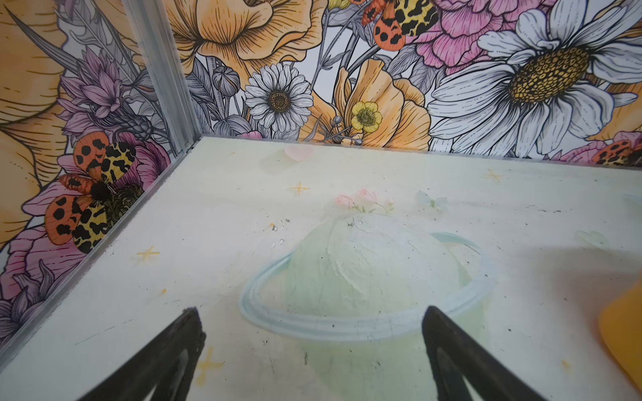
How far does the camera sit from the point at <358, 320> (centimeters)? I'd estimate 21.3 centimeters.
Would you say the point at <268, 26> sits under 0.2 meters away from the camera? nope
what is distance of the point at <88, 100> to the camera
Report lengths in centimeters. I'd estimate 28.6 centimeters.
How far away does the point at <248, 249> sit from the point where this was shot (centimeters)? It's roughly 26.8 centimeters from the lens.
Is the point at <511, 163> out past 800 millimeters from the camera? nope
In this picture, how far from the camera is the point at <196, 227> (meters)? The point at <196, 227> sits about 0.289 meters away.
